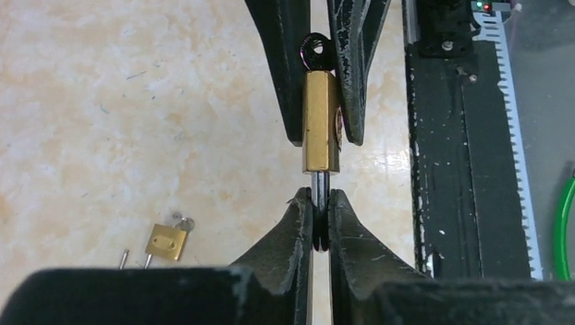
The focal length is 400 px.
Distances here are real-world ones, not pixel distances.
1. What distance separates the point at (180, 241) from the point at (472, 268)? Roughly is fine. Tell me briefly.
Straight line: 307mm.
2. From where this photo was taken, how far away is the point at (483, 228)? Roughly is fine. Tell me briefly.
Looks like 419mm.
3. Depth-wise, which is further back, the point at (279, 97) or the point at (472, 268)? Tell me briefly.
The point at (472, 268) is deeper.
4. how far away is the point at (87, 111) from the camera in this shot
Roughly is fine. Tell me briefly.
487mm.
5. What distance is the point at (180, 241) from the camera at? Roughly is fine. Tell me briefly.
424mm or so.
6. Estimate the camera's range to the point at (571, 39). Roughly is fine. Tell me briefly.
Its depth is about 487mm.
